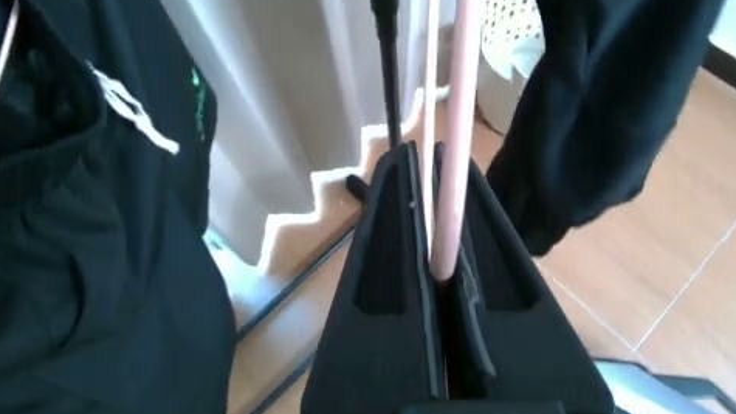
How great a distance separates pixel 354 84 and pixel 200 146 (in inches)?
20.70

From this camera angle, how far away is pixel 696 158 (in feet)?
4.248

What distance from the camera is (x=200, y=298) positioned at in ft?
1.874

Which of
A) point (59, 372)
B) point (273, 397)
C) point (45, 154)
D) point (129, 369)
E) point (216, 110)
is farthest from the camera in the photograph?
point (273, 397)

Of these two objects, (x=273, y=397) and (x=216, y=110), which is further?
(x=273, y=397)

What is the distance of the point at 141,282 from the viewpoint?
17.96 inches

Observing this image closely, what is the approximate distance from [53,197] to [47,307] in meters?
0.067

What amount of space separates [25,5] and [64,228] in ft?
0.498

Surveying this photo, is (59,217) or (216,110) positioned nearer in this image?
(59,217)

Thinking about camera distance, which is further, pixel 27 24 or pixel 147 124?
pixel 147 124

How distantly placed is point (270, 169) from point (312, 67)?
0.247 m

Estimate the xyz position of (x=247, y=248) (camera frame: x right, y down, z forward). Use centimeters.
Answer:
(-27.9, 9.5, 118.8)

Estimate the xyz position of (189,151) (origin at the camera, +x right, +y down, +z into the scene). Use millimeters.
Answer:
(-214, -68, 614)

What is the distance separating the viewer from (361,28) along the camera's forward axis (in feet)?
3.225

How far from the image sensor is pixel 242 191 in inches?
43.18

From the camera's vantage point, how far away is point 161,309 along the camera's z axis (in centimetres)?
50.2

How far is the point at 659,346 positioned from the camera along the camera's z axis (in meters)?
1.127

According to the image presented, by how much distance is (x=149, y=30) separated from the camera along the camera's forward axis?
0.522m

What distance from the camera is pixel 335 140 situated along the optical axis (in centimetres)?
118.0

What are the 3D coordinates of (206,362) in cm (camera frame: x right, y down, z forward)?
(-17.4, 16.8, 56.2)

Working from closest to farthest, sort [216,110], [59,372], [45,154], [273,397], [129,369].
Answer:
[45,154] < [59,372] < [129,369] < [216,110] < [273,397]

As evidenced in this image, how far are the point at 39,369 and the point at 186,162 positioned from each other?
0.316 metres

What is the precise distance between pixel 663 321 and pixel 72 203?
122.7 centimetres
